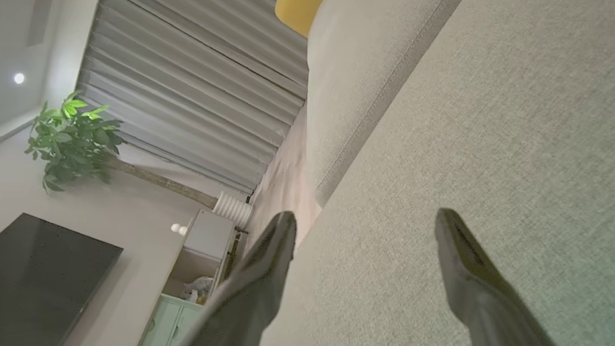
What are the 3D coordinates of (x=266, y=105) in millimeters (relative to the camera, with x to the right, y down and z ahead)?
(-425, -710, 3837)

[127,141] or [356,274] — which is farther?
[127,141]

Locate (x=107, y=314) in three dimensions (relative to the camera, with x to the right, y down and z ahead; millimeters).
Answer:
(-1350, 968, 2497)

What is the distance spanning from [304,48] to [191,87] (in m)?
1.231

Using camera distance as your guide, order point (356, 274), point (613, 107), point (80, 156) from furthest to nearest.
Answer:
point (80, 156), point (356, 274), point (613, 107)

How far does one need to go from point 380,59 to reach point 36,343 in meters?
2.503

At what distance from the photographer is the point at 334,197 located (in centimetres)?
41.8

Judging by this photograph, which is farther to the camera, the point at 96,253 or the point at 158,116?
the point at 158,116

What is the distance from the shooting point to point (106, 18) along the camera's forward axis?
3.520 m

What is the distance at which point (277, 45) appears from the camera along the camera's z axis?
140.07 inches

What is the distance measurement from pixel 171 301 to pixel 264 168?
2038 millimetres

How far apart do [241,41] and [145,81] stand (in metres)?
1.064

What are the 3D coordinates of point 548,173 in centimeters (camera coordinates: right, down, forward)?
(11.3, 0.0, 14.9)

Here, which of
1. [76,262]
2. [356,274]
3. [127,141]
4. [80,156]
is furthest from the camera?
[127,141]

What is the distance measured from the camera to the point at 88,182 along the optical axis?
11.027 ft

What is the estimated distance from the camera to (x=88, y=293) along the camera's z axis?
245.2 centimetres

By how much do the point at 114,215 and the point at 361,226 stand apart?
335.9 cm

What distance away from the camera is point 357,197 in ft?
1.108

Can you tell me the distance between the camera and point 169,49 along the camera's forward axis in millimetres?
3625

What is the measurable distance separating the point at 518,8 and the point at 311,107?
0.787m

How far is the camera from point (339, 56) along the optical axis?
0.909 meters

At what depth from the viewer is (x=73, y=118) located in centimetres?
319.3

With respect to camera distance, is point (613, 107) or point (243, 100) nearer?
point (613, 107)
